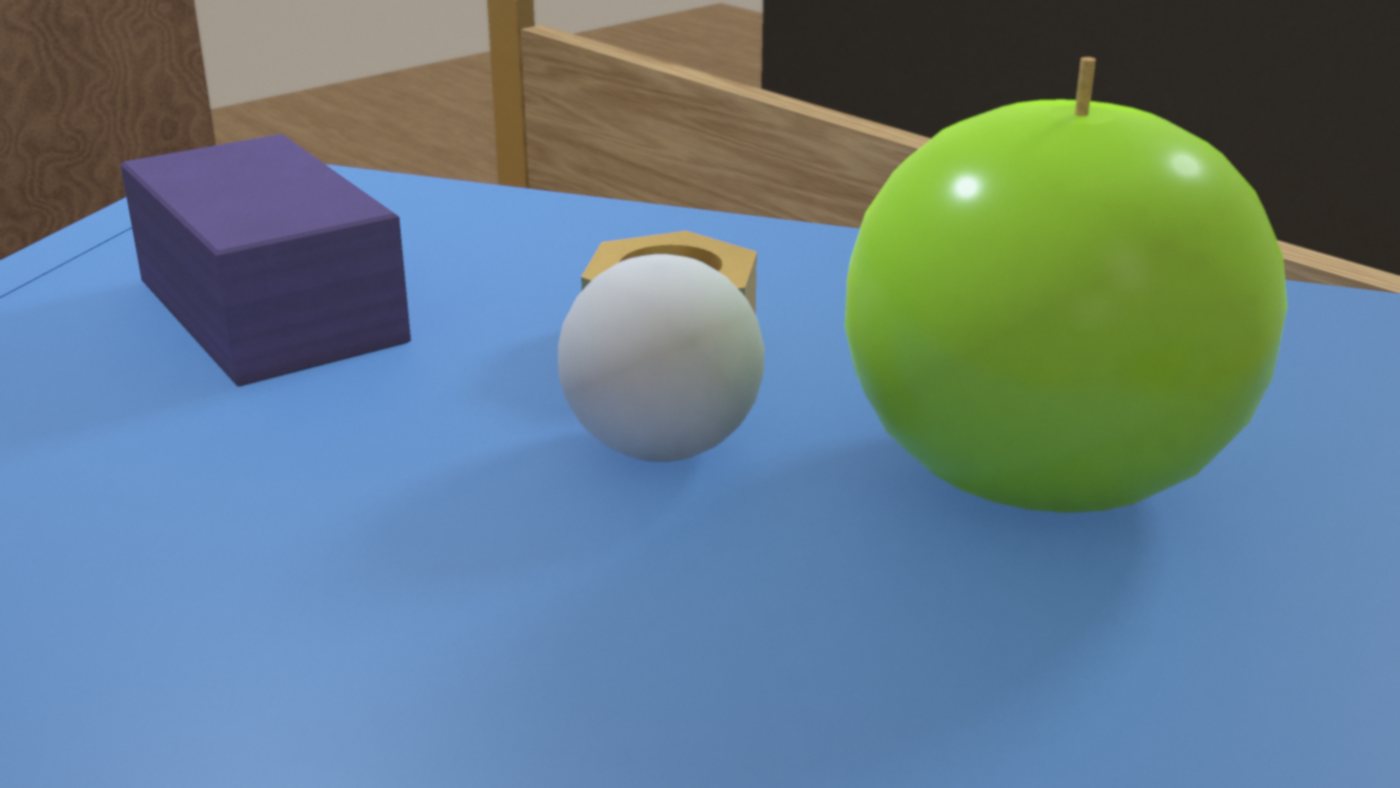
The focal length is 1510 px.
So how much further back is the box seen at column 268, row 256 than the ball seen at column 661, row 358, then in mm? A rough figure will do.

47 millimetres

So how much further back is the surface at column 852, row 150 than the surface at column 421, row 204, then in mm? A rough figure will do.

484 millimetres

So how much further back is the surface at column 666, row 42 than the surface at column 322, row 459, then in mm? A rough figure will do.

5796 millimetres

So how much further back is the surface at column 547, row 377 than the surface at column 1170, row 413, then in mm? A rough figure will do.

91 millimetres

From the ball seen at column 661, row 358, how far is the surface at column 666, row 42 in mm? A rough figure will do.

5994 millimetres

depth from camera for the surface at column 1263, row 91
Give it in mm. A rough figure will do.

1257 millimetres

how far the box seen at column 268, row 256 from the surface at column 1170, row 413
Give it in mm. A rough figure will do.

196 millimetres

